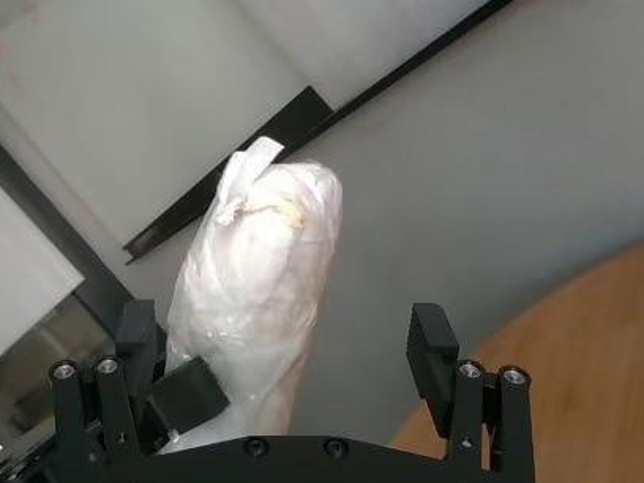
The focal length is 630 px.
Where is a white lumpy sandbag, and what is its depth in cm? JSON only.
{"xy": [253, 273], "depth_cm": 18.2}
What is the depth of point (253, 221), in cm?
18.0
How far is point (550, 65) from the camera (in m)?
0.534
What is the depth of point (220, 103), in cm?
100.5
